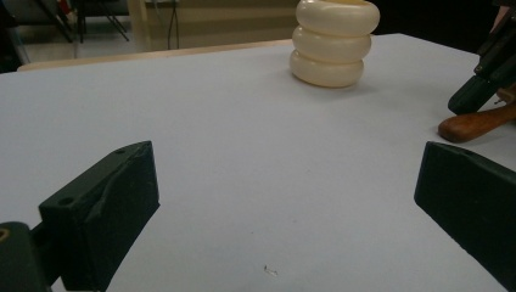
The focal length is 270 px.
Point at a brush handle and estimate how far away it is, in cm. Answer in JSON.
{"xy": [465, 127], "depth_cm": 25.4}
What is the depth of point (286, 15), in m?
1.580
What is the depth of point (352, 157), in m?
0.228
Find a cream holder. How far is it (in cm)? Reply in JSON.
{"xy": [337, 21], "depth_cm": 30.3}
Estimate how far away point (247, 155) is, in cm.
22.0
